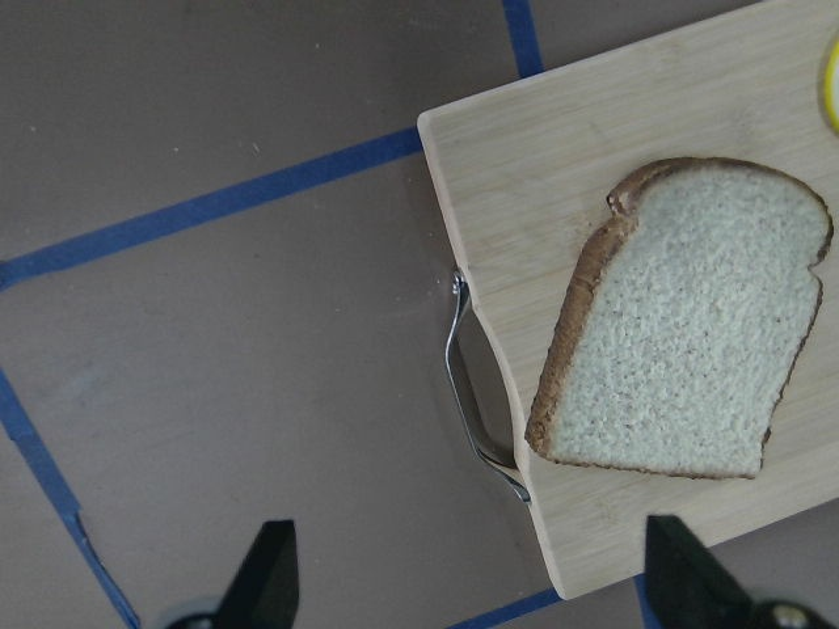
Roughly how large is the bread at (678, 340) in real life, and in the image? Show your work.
Actual span ≈ 13.0 cm
Edges: (635, 470), (738, 162)
Apparent span = √((738 - 635)² + (470 - 162)²) = 325 px
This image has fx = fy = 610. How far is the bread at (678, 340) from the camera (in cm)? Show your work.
Distance from the camera = focal length · actual span / apparent span = 610 · 13.0 / 325 = 24.4 cm
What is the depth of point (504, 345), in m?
0.25
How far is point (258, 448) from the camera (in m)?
0.26
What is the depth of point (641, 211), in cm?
22.7
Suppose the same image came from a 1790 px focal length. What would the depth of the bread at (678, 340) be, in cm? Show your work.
Distance from the camera = focal length · actual span / apparent span = 1790 · 13.0 / 325 = 71.6 cm
